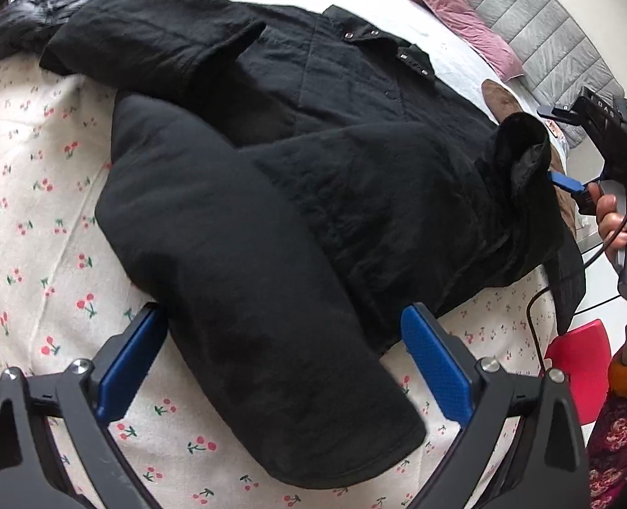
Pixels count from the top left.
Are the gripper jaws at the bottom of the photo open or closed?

The gripper jaws at the bottom are open.

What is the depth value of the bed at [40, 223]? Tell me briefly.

Somewhere near 0.145 m.

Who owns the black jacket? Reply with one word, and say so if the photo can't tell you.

Unknown

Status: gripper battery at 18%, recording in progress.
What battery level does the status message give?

18%

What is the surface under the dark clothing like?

White fabric with a red cherry print

